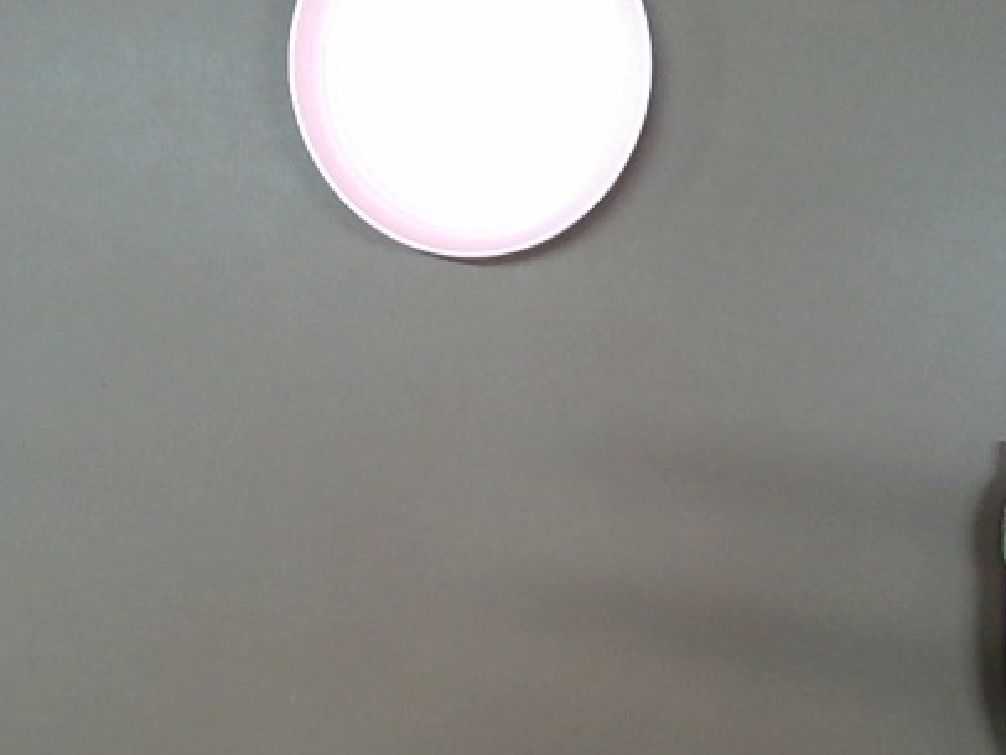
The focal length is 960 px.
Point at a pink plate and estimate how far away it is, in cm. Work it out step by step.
Pixel: (469, 48)
Edges: (291, 85), (650, 85)
Apparent size = 650 - 291 = 359 px
True size ≈ 19.7 cm
Depth = focal length × true size / apparent size = 960 × 19.7 / 359 = 52.7 cm
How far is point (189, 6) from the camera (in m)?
0.535
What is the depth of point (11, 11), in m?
0.538
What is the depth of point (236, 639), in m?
0.628
